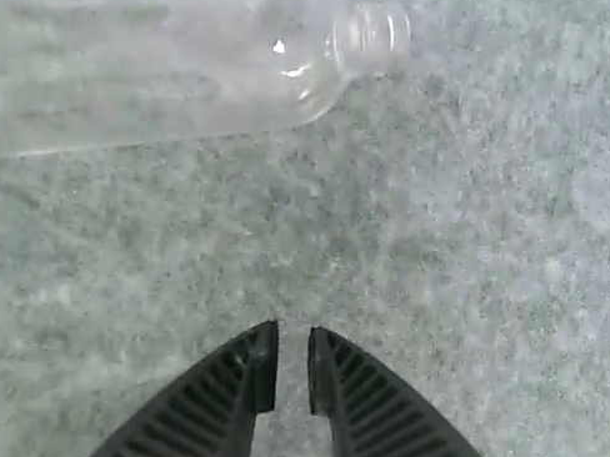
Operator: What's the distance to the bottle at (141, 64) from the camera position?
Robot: 151mm.
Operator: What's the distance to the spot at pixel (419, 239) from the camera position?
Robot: 170mm.
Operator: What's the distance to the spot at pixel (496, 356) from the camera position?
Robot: 172mm.
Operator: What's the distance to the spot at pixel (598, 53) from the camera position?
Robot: 208mm.
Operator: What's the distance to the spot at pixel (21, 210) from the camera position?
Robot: 136mm.
